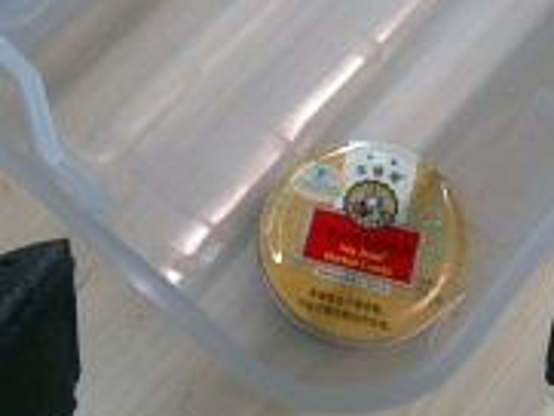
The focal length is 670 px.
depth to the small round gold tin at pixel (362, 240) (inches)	9
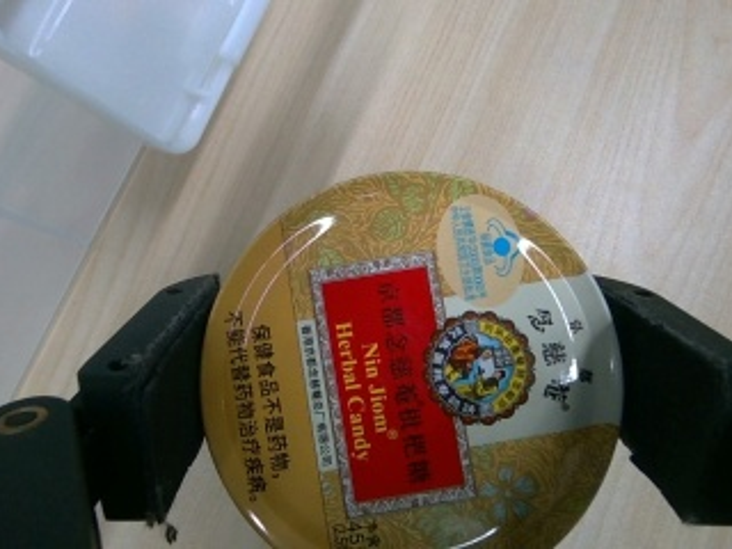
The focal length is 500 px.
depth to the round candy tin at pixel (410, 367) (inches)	3
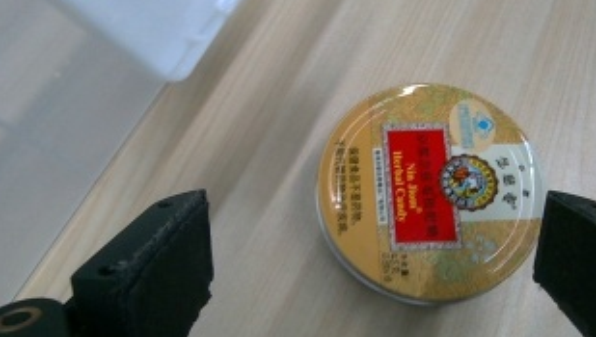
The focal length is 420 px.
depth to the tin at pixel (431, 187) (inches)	5
